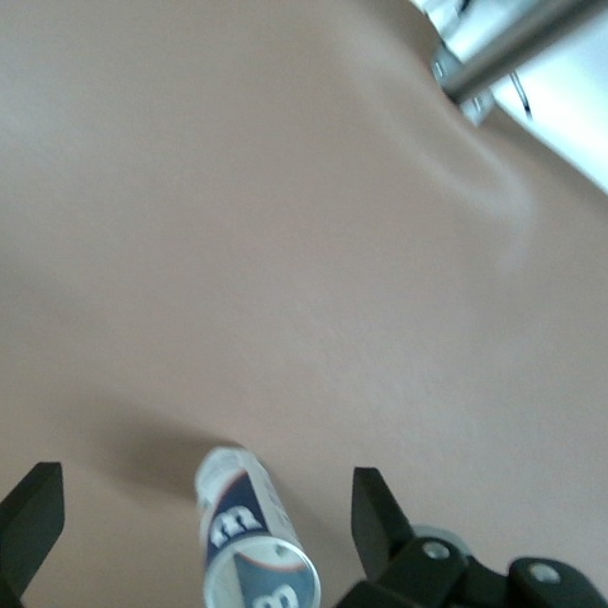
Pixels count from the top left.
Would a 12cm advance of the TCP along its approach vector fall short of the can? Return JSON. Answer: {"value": true}
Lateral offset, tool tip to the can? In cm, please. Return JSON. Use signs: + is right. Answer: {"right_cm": 0.4}
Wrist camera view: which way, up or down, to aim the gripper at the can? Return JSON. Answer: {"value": "down"}
